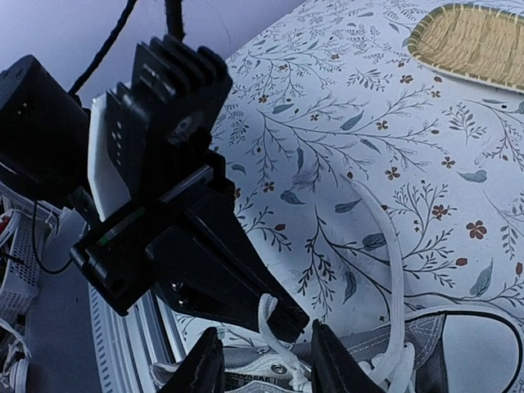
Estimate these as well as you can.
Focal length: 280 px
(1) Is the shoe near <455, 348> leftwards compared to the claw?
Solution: no
